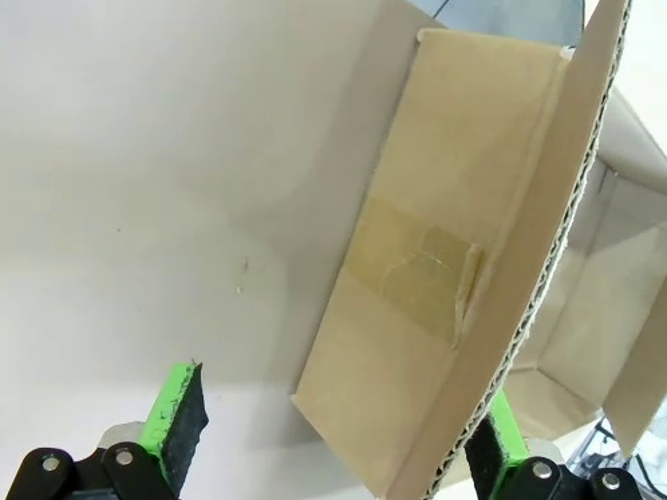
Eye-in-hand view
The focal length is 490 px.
What's the distance from my viewpoint to pixel (221,422)? Roughly is fine.
30 cm.
Tell me: pixel (509,51) or pixel (368,52), which is nearer the camera?
Pixel (509,51).
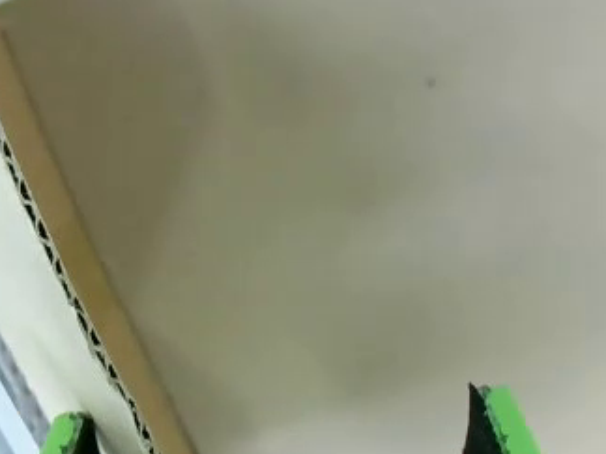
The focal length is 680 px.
What's the distance from my viewpoint to pixel (300,169)? Roughly is fine.
29 cm.
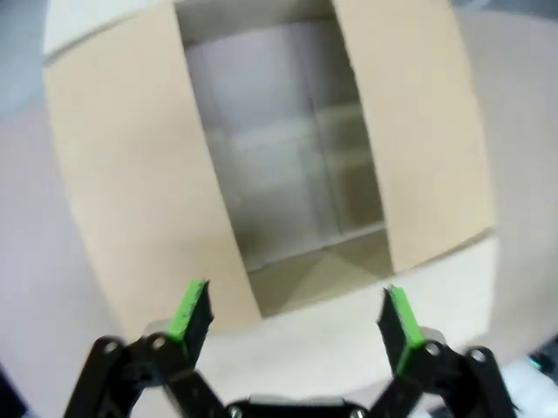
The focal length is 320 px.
What's the distance from my viewpoint to pixel (275,394)? Roughly is fine.
27 cm.
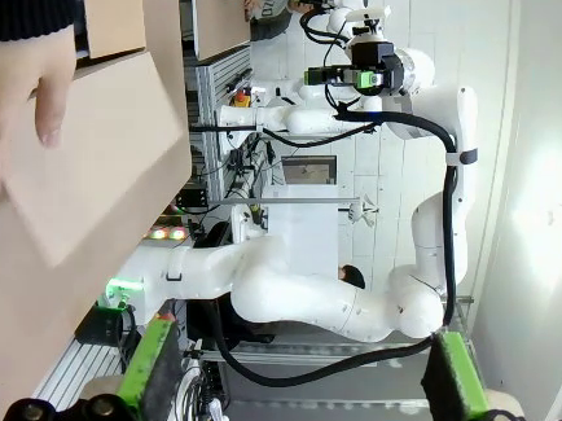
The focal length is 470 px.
What's the distance from my viewpoint to pixel (297,240)? Roughly is fine.
233 cm.
